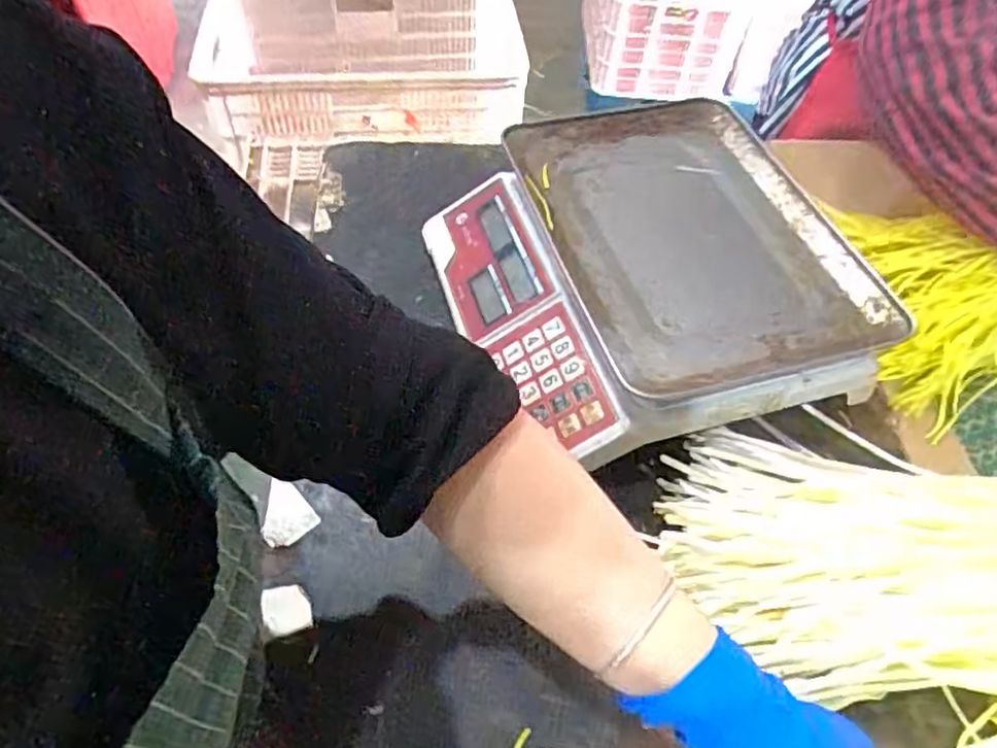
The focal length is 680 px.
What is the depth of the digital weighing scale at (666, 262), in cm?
59.4
